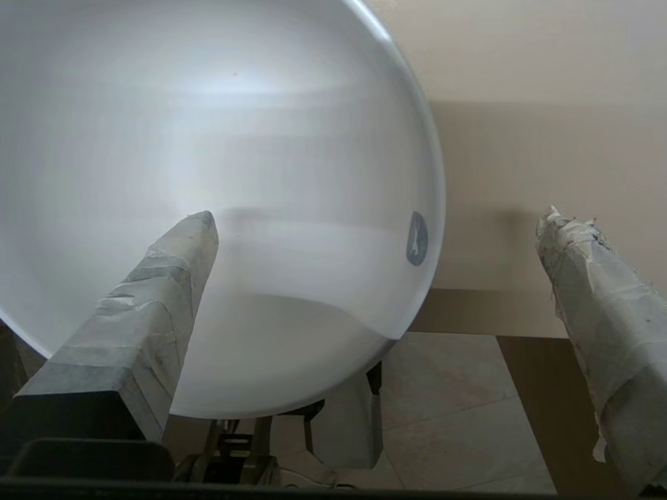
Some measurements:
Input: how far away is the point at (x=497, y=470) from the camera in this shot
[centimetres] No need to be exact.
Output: 153
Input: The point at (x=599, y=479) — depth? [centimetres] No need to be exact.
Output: 41
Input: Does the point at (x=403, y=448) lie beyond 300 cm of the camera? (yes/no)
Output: No
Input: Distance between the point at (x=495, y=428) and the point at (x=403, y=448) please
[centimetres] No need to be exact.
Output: 32
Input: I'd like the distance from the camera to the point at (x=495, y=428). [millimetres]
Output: 1419
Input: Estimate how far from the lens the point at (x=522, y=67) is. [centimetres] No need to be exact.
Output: 14
